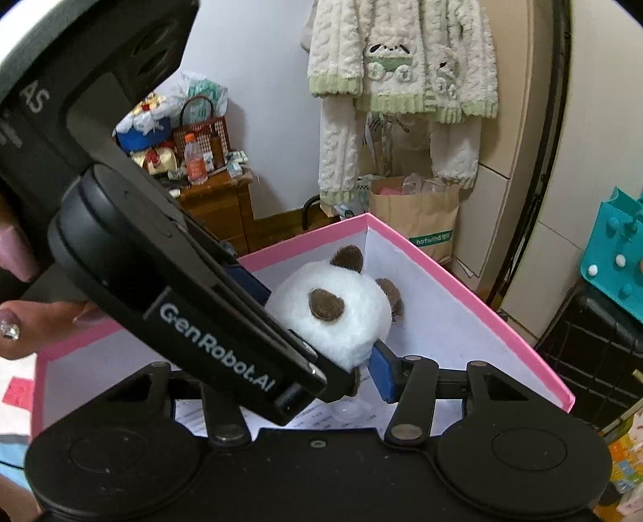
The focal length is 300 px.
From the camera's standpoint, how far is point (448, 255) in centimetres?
106.4

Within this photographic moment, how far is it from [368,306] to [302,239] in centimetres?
9.3

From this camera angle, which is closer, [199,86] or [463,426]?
[463,426]

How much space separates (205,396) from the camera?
7.4 centimetres

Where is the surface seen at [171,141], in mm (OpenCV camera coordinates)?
(-549, -520, 952)

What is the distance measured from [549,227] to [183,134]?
1.287 m

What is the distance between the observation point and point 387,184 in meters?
1.024

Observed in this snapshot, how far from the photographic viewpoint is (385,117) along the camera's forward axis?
3.796ft

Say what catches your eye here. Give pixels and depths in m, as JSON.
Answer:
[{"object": "knitted cardigan", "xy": [402, 72], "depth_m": 0.606}]

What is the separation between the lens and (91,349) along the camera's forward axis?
0.172 metres

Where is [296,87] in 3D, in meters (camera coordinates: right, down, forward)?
(-0.089, -0.856, 1.144)

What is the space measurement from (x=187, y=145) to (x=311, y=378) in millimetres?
986

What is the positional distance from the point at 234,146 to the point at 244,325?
133.9 cm

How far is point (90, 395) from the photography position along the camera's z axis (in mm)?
186

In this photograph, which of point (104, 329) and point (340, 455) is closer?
point (340, 455)

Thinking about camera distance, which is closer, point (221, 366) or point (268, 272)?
point (221, 366)

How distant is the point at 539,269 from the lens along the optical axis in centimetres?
75.2

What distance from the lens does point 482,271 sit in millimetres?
1104
